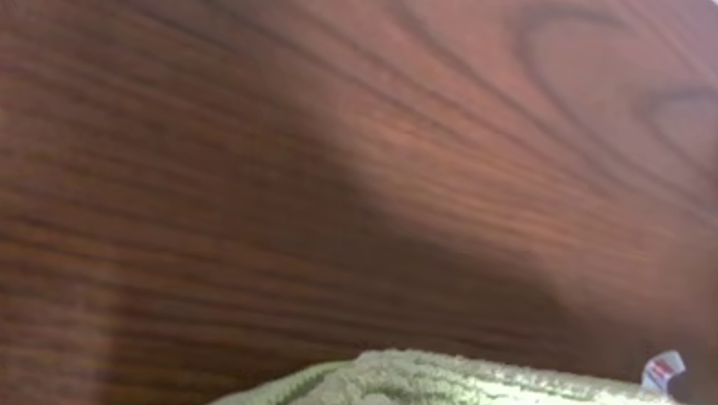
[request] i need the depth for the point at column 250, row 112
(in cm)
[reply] Measured from the camera, the point at column 250, row 112 is 18 centimeters away.
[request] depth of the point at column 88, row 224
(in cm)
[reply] The point at column 88, row 224 has a depth from the camera of 15 centimeters.
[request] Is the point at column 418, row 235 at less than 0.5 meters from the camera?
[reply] Yes.
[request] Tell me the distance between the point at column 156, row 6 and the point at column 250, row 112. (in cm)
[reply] distance from the point at column 156, row 6 to the point at column 250, row 112 is roughly 4 centimeters
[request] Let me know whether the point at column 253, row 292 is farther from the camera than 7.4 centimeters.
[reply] Yes.
